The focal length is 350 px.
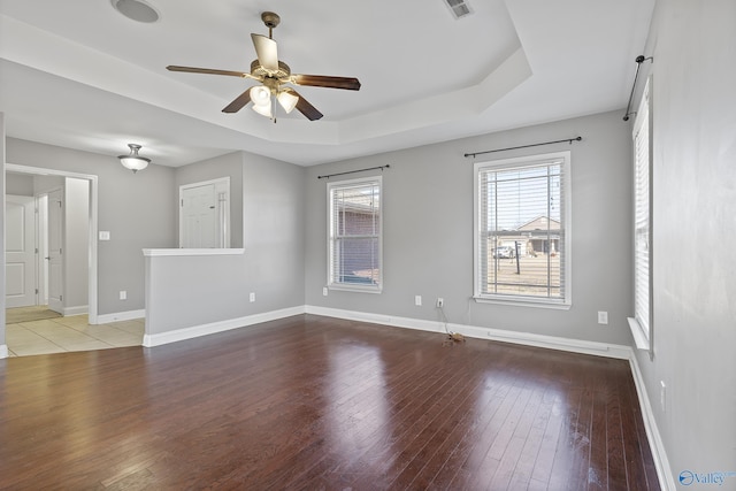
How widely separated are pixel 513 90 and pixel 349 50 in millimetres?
1524

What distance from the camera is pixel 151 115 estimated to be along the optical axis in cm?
371

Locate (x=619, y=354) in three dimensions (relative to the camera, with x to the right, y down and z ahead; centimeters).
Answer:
(255, 111, 358)

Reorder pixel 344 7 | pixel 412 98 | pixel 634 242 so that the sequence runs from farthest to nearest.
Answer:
pixel 412 98 → pixel 634 242 → pixel 344 7

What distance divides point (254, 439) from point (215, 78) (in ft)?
10.7

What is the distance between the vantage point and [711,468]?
1.05 m

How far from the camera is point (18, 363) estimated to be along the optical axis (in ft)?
11.5

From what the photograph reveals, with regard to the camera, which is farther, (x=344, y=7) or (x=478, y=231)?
(x=478, y=231)

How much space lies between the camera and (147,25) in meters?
2.68

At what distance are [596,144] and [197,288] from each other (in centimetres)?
503

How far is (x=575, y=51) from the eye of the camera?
2.62 meters

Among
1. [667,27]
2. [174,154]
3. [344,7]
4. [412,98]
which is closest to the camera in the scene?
[667,27]

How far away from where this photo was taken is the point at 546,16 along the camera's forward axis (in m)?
2.25

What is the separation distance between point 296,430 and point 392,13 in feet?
9.75

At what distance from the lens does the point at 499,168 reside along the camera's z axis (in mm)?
4309

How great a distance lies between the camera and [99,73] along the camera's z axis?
301cm

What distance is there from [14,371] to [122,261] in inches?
105

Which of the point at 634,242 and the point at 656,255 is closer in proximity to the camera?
the point at 656,255

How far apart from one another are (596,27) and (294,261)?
4.91 meters

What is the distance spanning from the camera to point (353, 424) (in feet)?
7.59

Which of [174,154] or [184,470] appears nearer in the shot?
[184,470]

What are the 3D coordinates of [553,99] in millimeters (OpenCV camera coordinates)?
(1798, -1414, 3416)

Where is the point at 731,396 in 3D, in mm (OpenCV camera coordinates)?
(935, 387, 907)
